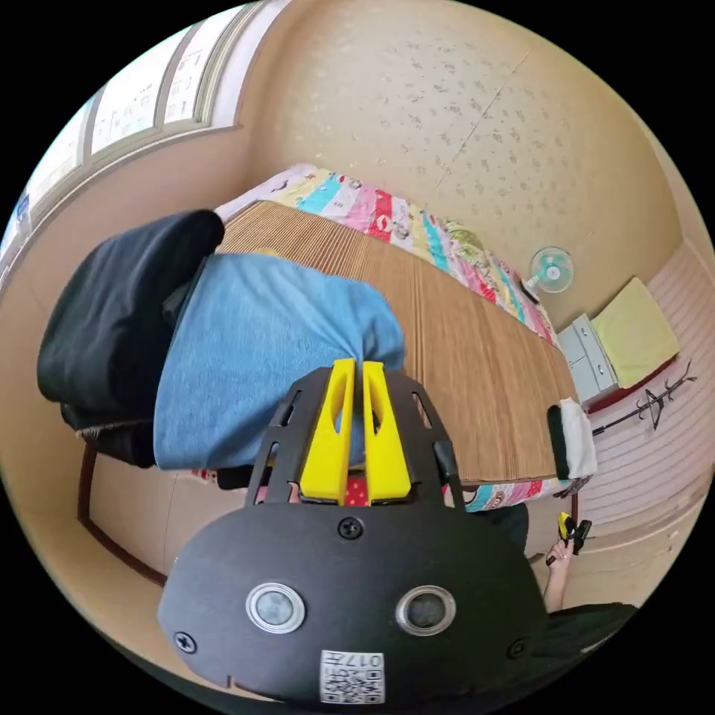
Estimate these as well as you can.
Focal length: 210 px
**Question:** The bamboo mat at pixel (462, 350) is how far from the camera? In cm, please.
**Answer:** 60.0 cm

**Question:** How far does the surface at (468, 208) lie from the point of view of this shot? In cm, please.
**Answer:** 105.9 cm

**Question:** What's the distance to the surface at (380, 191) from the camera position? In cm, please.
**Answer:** 103.4 cm

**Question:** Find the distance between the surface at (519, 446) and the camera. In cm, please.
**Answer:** 51.9 cm

